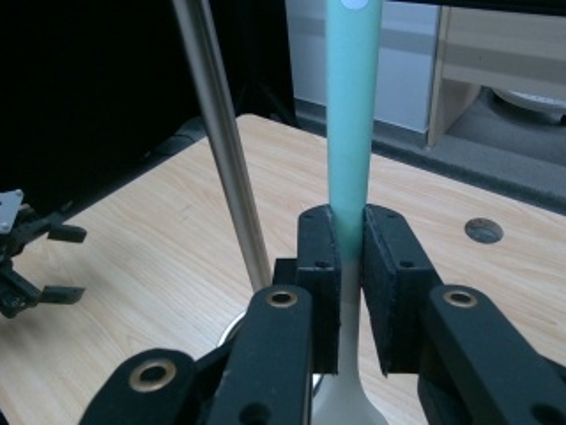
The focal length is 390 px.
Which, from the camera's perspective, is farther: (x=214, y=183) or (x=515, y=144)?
(x=515, y=144)

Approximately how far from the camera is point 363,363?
0.392 m

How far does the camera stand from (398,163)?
2.107 feet

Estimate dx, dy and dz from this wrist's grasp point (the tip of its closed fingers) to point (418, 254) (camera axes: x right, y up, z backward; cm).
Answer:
(1.0, -0.2, 3.2)

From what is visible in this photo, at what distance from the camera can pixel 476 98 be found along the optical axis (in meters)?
1.951

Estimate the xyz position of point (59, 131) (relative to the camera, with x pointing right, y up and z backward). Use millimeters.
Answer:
(-843, 305, -1520)

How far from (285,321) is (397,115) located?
1.790 metres

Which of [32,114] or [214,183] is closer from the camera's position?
[214,183]

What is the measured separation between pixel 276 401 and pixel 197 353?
1.361ft

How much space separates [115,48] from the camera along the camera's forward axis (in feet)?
5.151

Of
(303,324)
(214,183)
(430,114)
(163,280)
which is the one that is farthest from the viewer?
(430,114)

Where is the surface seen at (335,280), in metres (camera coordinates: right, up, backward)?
(0.010, -0.014, -0.076)

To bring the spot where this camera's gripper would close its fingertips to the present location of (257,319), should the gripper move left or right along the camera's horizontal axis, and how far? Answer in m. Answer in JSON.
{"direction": "left", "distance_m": 0.022}

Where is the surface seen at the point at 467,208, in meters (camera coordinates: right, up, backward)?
(0.269, 0.006, -0.539)

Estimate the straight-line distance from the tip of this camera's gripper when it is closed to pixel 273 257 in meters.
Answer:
0.416

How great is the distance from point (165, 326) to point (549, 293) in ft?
1.474

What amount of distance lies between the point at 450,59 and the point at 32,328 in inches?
60.01

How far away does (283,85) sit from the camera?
1.753 m

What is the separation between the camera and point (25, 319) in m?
0.505

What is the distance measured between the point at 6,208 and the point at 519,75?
1.517 m

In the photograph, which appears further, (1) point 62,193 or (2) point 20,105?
(1) point 62,193

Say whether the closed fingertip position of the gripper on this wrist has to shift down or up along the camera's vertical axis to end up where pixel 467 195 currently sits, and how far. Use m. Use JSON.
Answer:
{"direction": "up", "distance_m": 0.032}

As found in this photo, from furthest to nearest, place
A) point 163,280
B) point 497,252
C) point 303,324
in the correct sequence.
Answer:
point 163,280
point 497,252
point 303,324

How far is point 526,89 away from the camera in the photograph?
1317 mm

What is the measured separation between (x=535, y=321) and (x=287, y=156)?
46.1 centimetres

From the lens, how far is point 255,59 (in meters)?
1.624

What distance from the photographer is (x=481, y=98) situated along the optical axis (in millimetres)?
1948
